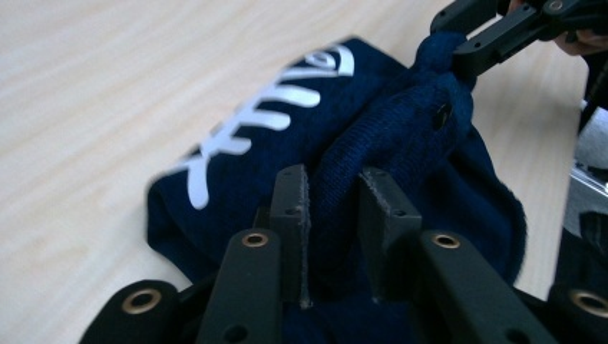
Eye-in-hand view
Quick one: depth of the spot at <129, 56>?
a. 9.5 inches b. 5.1 inches c. 33.4 inches d. 17.8 inches
a.
Quick one: depth of the spot at <208, 189>?
a. 5.9 inches b. 11.9 inches c. 49.0 inches d. 24.2 inches
a.
Quick one: depth of the spot at <27, 103>?
a. 8.1 inches b. 13.0 inches
a.
Quick one: depth of the spot at <494, 45>?
a. 12.8 inches b. 6.2 inches
b.
Quick one: depth of the spot at <263, 35>?
a. 11.2 inches b. 7.5 inches c. 24.6 inches d. 16.6 inches
a.
Quick one: depth of the spot at <39, 30>?
a. 19.0 inches b. 9.5 inches
b.
